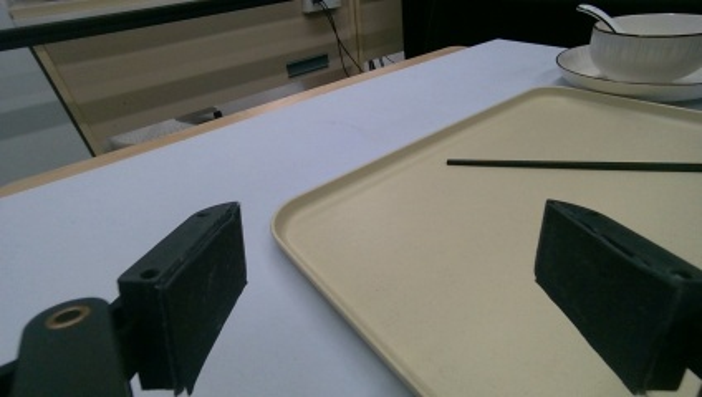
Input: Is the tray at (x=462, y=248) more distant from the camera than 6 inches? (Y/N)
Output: Y
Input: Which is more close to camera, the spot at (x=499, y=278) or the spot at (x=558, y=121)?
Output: The spot at (x=499, y=278) is closer to the camera.
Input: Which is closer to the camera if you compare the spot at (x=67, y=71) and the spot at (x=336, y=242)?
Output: The spot at (x=336, y=242) is the nearer one.
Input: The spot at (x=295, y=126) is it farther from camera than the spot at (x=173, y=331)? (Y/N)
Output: Y
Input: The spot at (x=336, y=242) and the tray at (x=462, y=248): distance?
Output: Looks like 3 inches.
